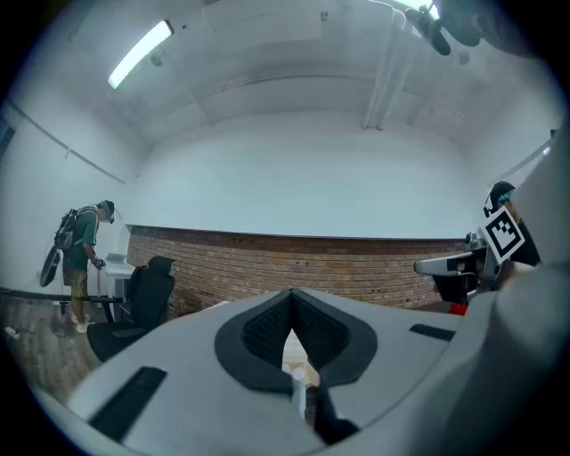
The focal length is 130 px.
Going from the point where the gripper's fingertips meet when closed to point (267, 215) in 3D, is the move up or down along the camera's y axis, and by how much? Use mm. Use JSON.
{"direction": "up", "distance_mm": 149}

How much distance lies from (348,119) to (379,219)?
1.335 m

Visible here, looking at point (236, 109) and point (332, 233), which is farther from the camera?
point (236, 109)

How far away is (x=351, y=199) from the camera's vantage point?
110.8cm

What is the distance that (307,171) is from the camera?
1219mm

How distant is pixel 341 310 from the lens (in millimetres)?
71

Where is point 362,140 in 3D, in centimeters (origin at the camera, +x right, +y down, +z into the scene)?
(84.4, -97.3, 126.0)

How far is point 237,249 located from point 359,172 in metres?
1.409

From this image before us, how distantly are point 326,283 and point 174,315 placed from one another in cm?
178.7

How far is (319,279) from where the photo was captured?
1.110m

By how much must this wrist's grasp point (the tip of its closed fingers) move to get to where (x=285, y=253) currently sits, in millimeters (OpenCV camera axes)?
(-25, 195, 1093)

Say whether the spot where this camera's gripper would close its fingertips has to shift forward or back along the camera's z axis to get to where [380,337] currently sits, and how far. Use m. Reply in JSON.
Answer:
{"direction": "back", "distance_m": 0.068}

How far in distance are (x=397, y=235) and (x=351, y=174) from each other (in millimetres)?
704

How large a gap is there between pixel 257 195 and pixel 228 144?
2.941 feet

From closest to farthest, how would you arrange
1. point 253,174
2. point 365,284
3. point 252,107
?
point 365,284, point 253,174, point 252,107

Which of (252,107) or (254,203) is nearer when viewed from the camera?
(254,203)

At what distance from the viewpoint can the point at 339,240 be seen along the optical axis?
1.173m

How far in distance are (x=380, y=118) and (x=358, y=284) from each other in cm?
191.7

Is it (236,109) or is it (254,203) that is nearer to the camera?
(254,203)

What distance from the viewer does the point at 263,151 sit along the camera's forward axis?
4.408ft

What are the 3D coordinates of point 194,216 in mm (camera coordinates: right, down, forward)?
(-976, -97, 1255)

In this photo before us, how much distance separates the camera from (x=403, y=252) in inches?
41.89

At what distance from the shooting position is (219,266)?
1.240 m

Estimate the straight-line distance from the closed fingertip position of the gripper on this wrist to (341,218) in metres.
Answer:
1.070

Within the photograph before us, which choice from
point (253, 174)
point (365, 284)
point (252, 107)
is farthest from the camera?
point (252, 107)

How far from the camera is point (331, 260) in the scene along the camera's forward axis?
3.734 feet

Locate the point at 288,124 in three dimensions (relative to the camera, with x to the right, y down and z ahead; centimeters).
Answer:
(0.9, -125.2, 142.4)
